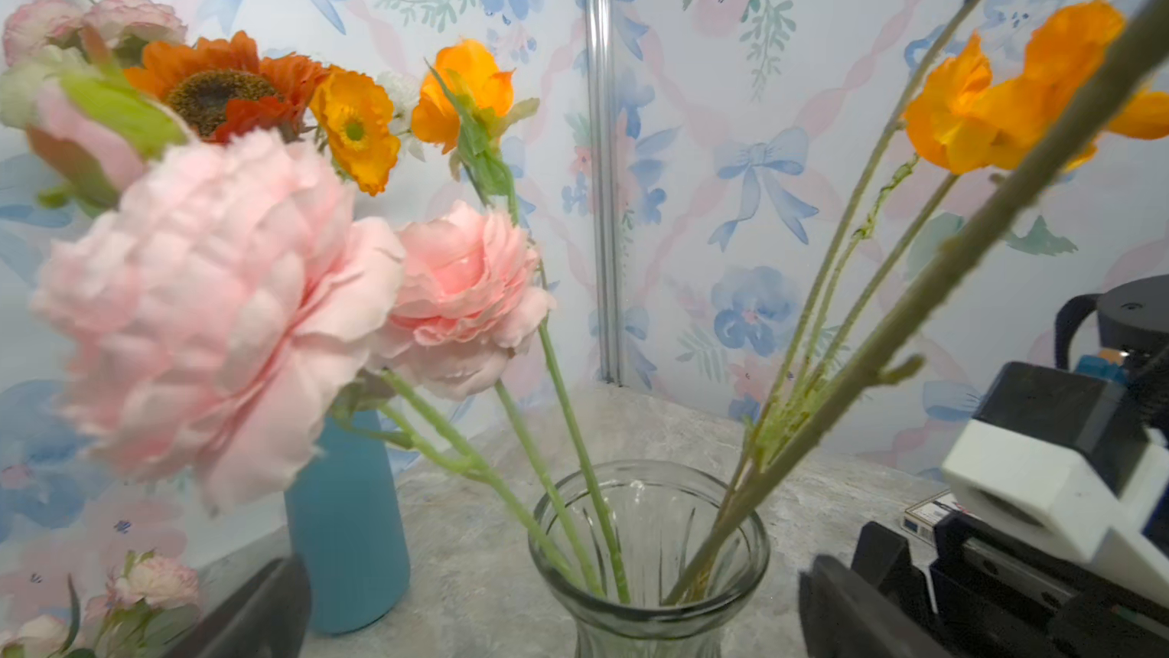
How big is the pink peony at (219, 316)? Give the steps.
Real size ≈ 5.4 cm
Opposite edges: (120, 205), (319, 429)
Size in the image = √((319 - 120)² + (429 - 205)²) = 300 px
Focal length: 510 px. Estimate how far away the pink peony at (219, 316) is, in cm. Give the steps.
Depth = focal length × real size / size in the image = 510 × 5.4 / 300 = 9.2 cm
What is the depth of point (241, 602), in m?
0.078
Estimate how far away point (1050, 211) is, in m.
0.543
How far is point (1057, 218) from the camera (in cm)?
54.0
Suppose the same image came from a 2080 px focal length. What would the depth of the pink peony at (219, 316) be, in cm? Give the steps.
Depth = focal length × real size / size in the image = 2080 × 5.4 / 300 = 37.4 cm
